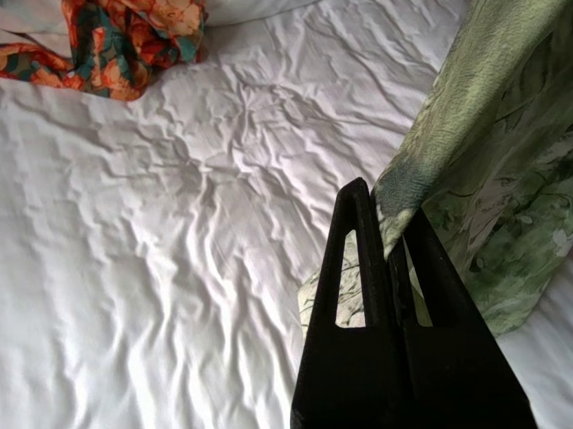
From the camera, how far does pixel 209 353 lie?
586 millimetres

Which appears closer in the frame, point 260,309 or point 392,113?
point 260,309

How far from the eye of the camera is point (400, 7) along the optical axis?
0.92 m

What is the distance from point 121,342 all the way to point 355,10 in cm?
77.0

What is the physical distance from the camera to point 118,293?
0.63m

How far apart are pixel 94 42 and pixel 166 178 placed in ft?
0.90

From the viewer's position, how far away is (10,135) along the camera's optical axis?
2.532 ft

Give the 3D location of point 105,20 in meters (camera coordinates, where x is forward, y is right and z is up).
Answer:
(0.765, -0.300, 0.324)

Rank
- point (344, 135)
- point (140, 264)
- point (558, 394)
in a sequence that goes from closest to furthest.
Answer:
1. point (558, 394)
2. point (140, 264)
3. point (344, 135)

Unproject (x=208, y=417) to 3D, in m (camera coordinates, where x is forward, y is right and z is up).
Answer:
(0.546, -0.094, -0.247)

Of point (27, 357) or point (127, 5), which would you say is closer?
point (27, 357)

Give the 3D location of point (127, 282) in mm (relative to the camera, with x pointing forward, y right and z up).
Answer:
(640, -220, -94)

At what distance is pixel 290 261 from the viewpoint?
649mm

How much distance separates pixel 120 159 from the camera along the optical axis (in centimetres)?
74.9

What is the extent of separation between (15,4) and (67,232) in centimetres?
45.4

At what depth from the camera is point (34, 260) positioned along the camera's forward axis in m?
0.66

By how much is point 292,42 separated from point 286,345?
0.59 meters

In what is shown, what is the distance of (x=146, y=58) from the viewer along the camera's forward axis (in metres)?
0.79

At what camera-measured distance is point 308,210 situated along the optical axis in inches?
27.29

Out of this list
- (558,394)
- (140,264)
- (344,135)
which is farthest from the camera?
(344,135)

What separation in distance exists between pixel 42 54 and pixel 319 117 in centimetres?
50.3

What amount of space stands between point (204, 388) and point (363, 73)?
0.61m

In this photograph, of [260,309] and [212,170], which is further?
[212,170]
